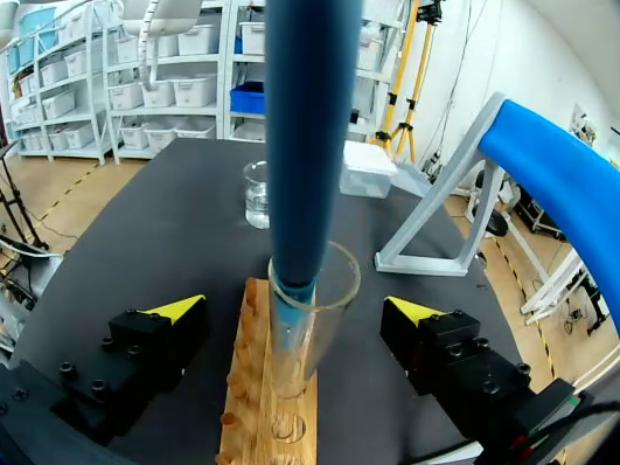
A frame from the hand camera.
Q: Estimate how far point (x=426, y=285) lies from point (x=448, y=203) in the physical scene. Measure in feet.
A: 7.3 ft
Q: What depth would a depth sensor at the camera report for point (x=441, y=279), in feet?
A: 1.1 ft
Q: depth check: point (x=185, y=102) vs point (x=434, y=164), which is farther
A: point (x=434, y=164)
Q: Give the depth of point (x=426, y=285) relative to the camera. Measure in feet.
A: 1.1 ft
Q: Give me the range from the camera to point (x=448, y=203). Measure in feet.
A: 7.1 ft
